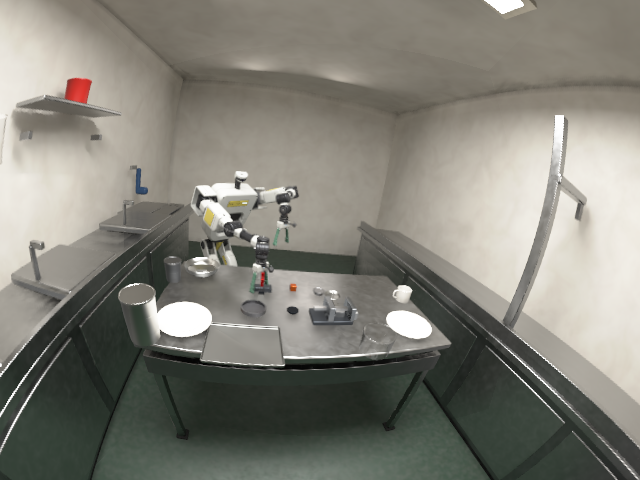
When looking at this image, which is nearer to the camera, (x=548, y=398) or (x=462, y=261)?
(x=548, y=398)

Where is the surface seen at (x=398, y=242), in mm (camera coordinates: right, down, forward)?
(1068, 34, 3284)

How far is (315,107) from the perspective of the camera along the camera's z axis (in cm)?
415.8

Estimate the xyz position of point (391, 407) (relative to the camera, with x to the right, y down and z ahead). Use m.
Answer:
(0.589, 1.379, 1.676)

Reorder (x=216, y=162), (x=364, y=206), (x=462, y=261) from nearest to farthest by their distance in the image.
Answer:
(x=462, y=261) → (x=216, y=162) → (x=364, y=206)

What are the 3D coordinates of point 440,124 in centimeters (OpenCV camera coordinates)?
(180.8, -173.3, 316.9)

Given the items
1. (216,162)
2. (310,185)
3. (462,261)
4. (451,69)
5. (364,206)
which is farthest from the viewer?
(364,206)

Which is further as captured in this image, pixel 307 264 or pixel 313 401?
pixel 307 264

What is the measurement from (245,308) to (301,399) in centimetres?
102.2

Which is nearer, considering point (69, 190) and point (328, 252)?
point (69, 190)

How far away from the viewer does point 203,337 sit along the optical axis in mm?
957

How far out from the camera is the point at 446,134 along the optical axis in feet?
10.004

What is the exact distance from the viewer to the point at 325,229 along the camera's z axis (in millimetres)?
4952

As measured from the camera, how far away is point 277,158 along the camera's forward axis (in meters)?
4.326

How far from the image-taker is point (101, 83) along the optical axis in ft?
4.593

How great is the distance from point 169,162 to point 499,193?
5063 mm

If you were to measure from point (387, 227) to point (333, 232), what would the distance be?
1085 mm

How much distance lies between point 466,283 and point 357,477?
196.8 centimetres

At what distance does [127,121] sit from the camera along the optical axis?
2.128 meters

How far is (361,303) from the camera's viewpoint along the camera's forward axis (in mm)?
1513

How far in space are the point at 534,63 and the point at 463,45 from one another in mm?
673

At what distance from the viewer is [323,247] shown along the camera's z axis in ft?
16.616

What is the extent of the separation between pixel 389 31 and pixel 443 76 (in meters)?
1.001
